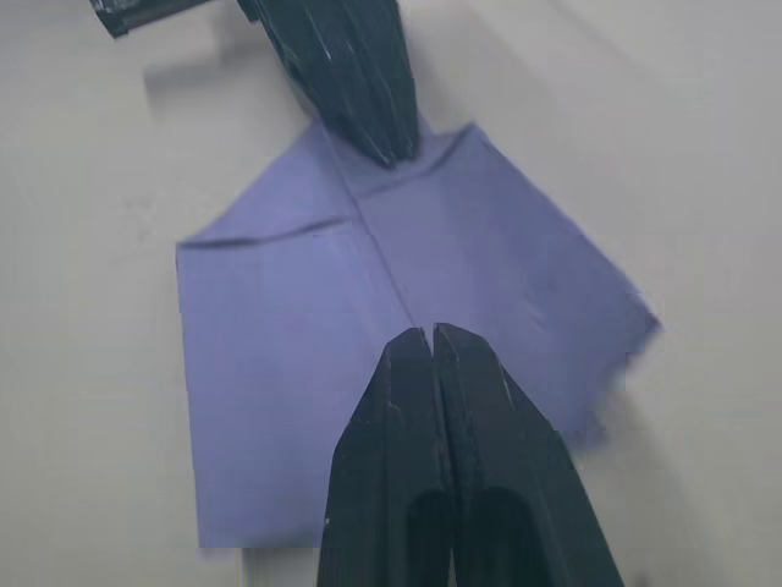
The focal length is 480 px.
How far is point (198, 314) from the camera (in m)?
0.112
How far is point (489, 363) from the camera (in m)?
0.074
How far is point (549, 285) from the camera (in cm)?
11.0
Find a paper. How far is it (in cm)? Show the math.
Location: (340, 251)
Opposite edges: (188, 388), (570, 223)
Span in pixels = sqrt((570 - 188)^2 + (388 - 223)^2) = 416 px
Real span ≈ 9.9 cm
Depth = focal length * real span / span in pixels = 480 * 9.9 / 416 = 11.4 cm
